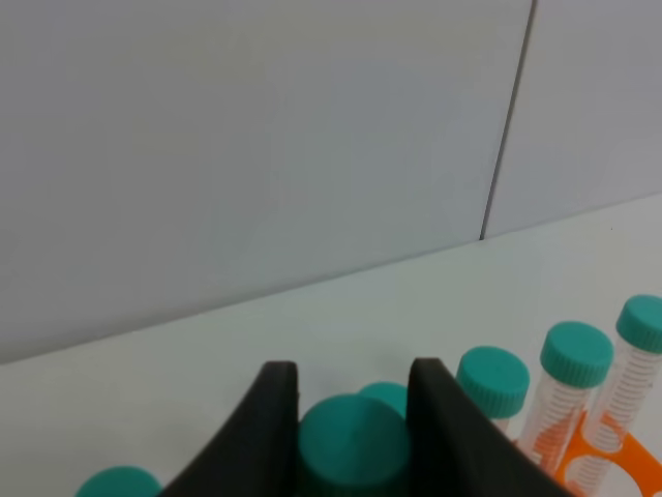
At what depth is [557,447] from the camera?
223 mm

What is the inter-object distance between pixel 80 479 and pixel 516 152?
0.33 metres

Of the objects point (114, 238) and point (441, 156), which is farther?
point (441, 156)

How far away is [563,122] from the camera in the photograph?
0.44 metres

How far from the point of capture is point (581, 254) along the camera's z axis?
46.4 centimetres

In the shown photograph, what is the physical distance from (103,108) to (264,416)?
9.08 inches

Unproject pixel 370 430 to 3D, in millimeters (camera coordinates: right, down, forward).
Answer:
(6, 32, 112)

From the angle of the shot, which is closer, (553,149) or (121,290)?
(121,290)

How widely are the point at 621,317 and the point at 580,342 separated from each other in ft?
0.11

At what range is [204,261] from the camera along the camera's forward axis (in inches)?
14.15

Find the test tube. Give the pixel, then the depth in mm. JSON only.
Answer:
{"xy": [352, 450], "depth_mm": 108}

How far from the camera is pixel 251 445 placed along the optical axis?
0.294 feet

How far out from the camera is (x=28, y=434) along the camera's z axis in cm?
29.2

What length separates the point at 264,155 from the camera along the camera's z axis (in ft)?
1.12

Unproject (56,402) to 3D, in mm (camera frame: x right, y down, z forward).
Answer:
(-137, 73, 310)

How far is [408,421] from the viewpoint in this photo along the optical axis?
120 mm

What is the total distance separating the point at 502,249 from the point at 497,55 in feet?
0.47

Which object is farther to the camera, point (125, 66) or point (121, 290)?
point (121, 290)
